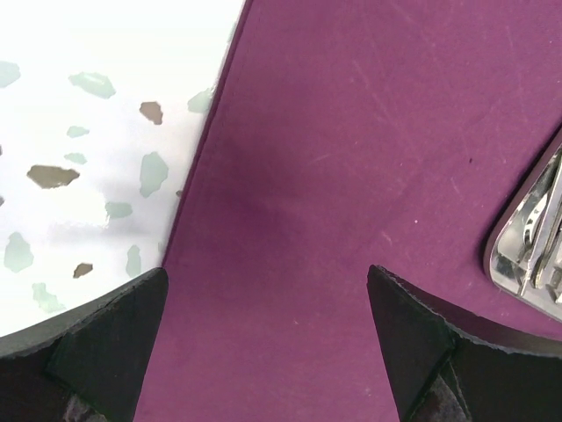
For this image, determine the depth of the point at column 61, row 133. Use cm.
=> 14.4 cm
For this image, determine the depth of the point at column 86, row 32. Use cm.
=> 13.6 cm
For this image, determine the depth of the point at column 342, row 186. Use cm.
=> 19.2 cm
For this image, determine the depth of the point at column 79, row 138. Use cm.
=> 14.7 cm
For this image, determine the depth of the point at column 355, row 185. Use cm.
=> 19.5 cm
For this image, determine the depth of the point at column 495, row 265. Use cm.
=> 25.1 cm
